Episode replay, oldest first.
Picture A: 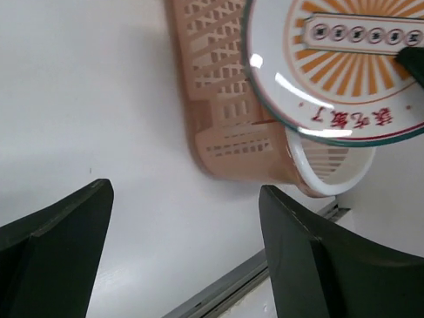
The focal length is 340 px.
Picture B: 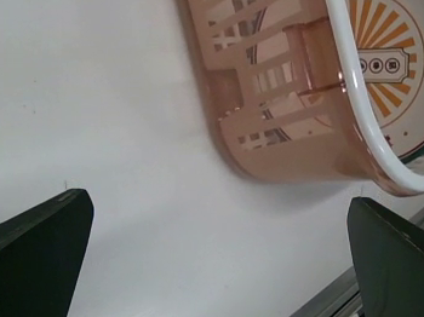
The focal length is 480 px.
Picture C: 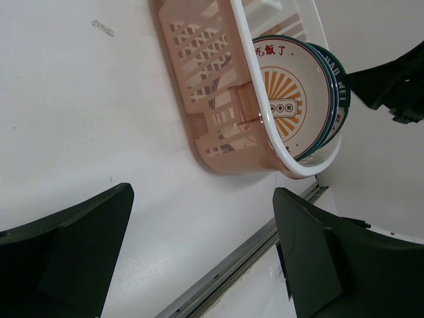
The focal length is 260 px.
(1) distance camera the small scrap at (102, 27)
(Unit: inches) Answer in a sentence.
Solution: The z-distance from the camera to the small scrap at (102, 27) is 13.7 in.
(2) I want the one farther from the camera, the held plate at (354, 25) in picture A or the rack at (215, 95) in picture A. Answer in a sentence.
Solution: Of the pair the held plate at (354, 25) in picture A and the rack at (215, 95) in picture A, the one farther out is the rack.
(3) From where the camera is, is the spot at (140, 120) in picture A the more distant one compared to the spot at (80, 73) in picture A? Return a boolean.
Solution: true
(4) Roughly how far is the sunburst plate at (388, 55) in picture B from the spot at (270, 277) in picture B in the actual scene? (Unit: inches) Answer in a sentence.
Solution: The distance from the sunburst plate at (388, 55) in picture B to the spot at (270, 277) in picture B is 9.1 in.
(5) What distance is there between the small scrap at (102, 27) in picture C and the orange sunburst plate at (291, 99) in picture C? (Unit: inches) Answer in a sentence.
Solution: The distance from the small scrap at (102, 27) in picture C to the orange sunburst plate at (291, 99) in picture C is 11.2 in.
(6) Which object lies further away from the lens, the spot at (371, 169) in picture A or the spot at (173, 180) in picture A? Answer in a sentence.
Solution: Checking the spot at (371, 169) in picture A against the spot at (173, 180) in picture A, the farther from the camera turns out to be the spot at (371, 169) in picture A.
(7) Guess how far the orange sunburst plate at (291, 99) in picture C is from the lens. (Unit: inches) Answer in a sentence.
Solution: The depth of the orange sunburst plate at (291, 99) in picture C is 15.4 in.
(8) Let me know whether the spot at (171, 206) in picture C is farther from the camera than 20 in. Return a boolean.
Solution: false
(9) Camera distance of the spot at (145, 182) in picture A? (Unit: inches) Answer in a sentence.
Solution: The estimated depth of the spot at (145, 182) in picture A from the camera is 15.5 in.
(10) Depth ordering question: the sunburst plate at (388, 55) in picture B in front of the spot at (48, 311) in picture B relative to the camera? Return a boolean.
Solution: false
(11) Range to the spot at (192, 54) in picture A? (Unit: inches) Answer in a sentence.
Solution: The distance from the camera to the spot at (192, 54) in picture A is 16.4 in.
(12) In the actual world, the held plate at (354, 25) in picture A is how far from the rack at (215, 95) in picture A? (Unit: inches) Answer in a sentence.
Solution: A string stretched from the held plate at (354, 25) in picture A to the rack at (215, 95) in picture A would measure 7.1 in.
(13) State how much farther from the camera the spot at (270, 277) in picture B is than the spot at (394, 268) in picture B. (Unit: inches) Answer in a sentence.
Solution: How much farther the spot at (270, 277) in picture B is than the spot at (394, 268) in picture B from the camera: 13.9 in.
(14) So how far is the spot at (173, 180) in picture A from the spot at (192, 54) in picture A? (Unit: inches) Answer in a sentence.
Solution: The spot at (173, 180) in picture A and the spot at (192, 54) in picture A are 6.2 in apart.
